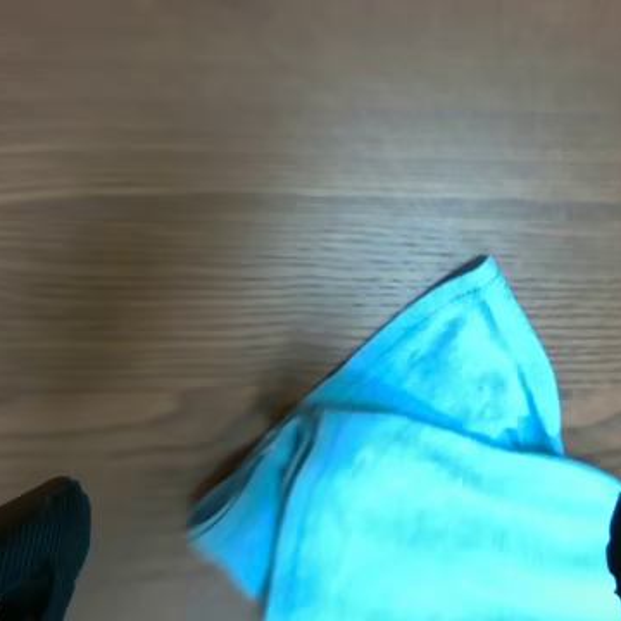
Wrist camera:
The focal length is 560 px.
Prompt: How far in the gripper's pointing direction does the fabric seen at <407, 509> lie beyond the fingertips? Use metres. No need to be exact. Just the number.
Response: 0.13

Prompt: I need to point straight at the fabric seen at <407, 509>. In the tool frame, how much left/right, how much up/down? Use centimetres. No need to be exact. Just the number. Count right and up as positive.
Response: (3, -13)

